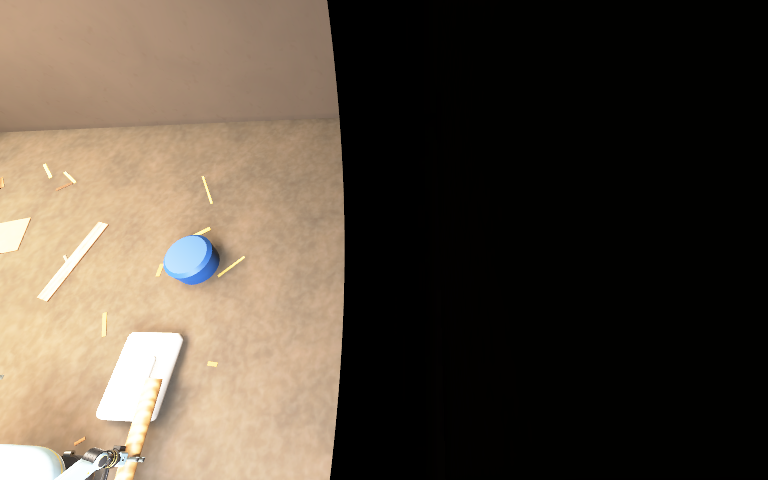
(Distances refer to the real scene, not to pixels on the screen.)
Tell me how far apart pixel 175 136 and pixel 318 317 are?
1900 millimetres

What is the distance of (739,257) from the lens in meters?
0.089

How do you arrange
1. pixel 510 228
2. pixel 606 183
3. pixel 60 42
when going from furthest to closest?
1. pixel 60 42
2. pixel 510 228
3. pixel 606 183

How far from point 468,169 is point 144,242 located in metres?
2.323

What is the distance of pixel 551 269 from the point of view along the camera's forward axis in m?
0.222

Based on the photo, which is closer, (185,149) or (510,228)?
(510,228)

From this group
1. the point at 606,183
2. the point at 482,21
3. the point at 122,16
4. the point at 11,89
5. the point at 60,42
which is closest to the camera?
the point at 606,183

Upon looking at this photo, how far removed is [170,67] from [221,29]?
0.512 m

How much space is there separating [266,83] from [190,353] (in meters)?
1.746

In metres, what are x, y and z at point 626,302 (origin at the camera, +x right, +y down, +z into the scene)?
(0.092, 0.024, 0.139)

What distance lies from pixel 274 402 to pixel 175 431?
47.3cm

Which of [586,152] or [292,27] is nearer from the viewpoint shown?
[586,152]

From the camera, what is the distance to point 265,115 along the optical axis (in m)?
2.701

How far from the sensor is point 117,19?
2.136 meters

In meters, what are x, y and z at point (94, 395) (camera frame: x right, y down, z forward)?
(-1.448, 0.778, 1.832)

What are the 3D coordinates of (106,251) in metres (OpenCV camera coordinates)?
(-1.725, 0.072, 2.278)

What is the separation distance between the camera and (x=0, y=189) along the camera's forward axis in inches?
104.67

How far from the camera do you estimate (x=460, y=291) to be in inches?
31.86

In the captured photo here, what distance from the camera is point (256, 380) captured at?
1.789 metres

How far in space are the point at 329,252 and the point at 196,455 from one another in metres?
1.141

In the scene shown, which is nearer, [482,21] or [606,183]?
[606,183]

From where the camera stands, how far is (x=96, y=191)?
255.0 cm

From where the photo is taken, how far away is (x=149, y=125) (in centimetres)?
284.9
